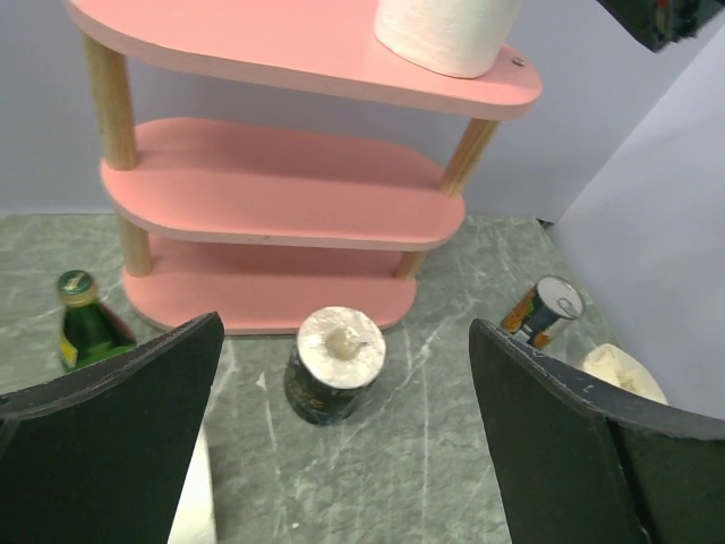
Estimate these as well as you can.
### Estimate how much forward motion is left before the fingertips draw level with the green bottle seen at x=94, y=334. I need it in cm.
12.1 centimeters more.

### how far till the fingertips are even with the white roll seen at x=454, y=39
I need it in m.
It's 0.277 meters.

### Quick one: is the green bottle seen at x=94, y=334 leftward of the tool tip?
yes

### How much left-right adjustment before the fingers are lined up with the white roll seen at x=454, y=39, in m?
Close to 0.075 meters right.

